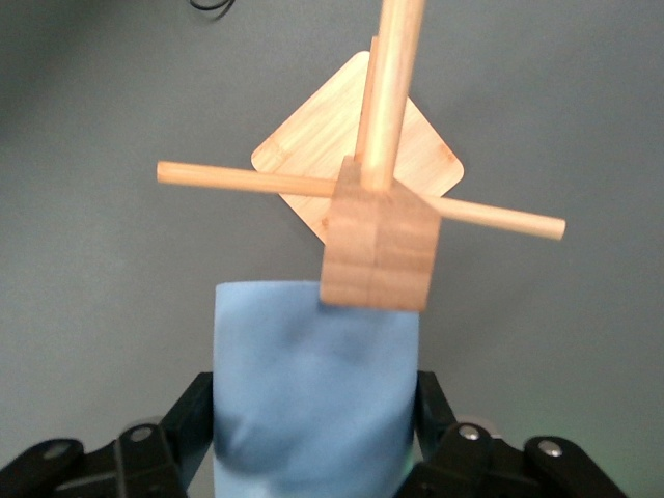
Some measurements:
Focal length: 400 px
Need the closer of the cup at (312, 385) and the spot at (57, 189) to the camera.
cup at (312, 385)

